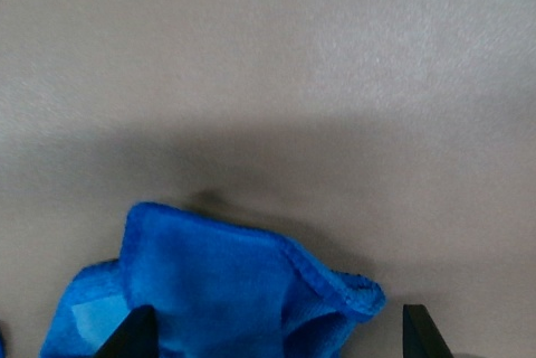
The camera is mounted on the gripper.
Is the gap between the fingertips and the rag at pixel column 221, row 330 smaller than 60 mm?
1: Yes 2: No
1
